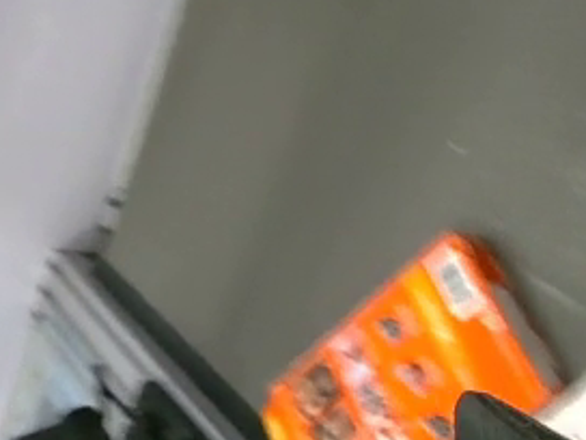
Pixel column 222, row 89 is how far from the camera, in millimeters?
approx. 656 millimeters
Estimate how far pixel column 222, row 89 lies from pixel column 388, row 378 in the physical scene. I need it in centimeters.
approx. 28.1 centimeters
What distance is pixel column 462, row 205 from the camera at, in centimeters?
approx. 48.5 centimeters
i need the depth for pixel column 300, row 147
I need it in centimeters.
approx. 58.5 centimeters
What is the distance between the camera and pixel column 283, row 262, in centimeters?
approx. 58.8 centimeters
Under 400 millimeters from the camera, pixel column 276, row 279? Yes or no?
no
